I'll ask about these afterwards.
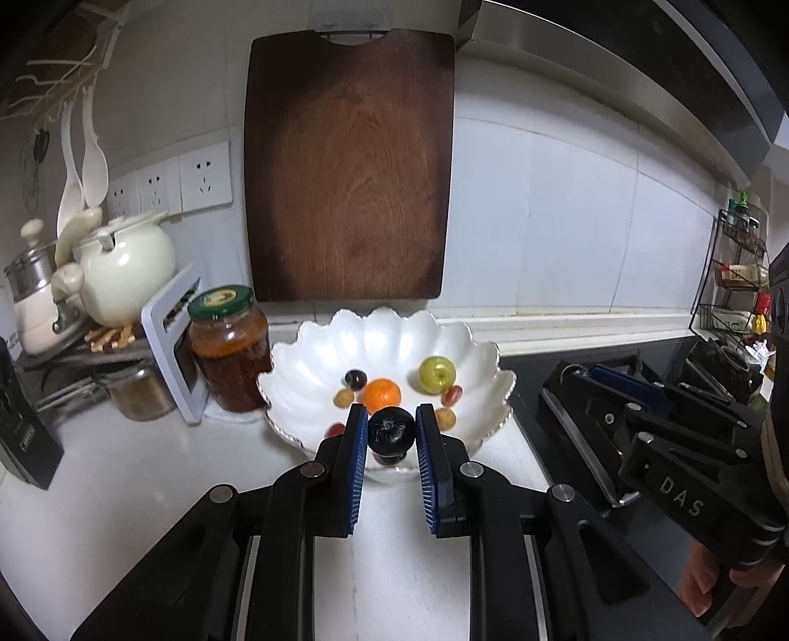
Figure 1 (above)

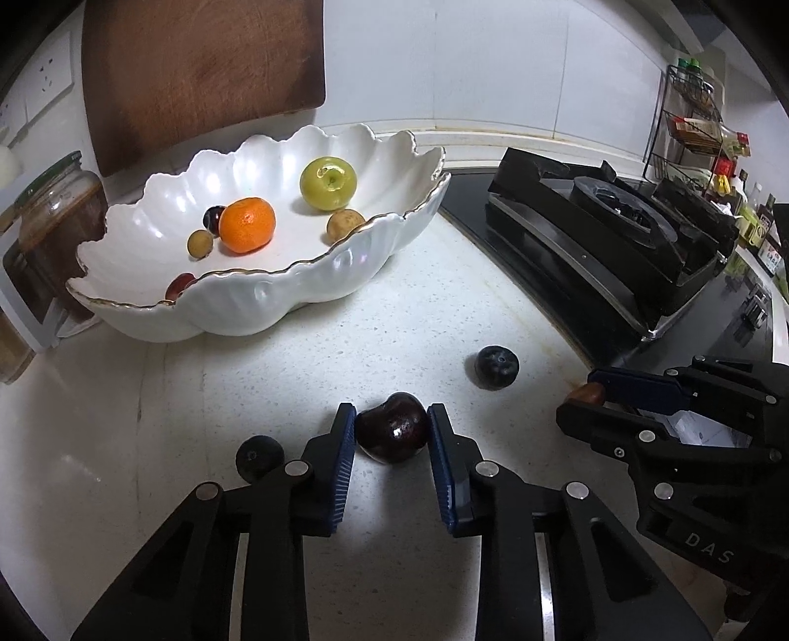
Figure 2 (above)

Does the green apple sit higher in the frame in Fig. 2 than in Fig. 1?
yes

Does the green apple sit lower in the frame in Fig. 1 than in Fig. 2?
yes

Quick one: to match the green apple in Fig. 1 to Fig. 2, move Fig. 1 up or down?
up

